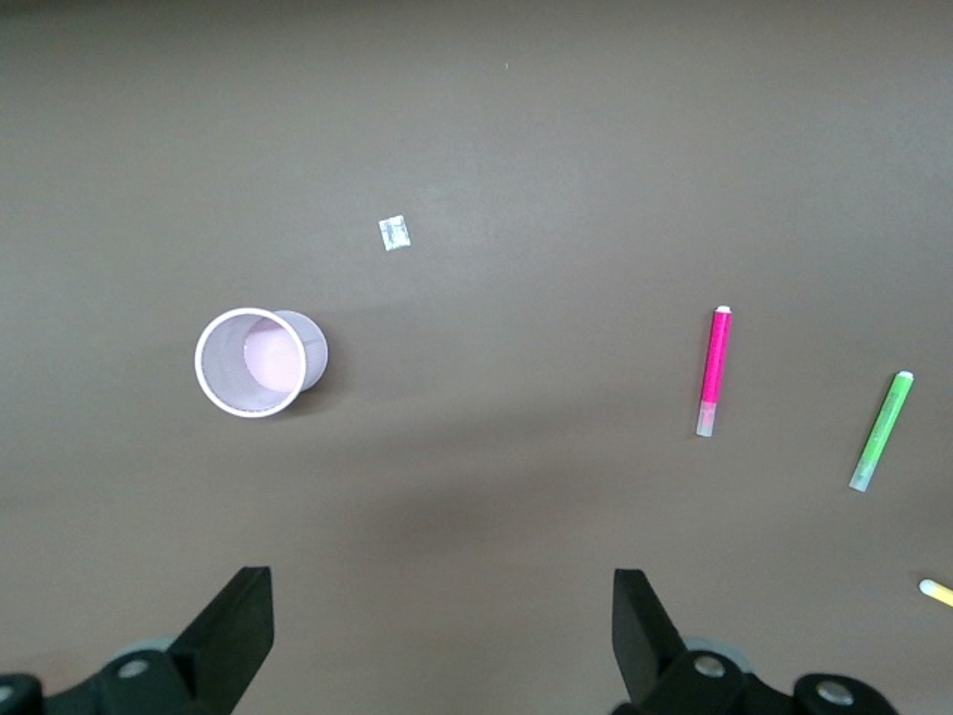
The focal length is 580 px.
| TCP vertical move in camera frame for the cup | Up |
| the cup L-R distance from jaws | Left: 202 millimetres |
| the cup approach depth from the jaw tips | 392 millimetres |
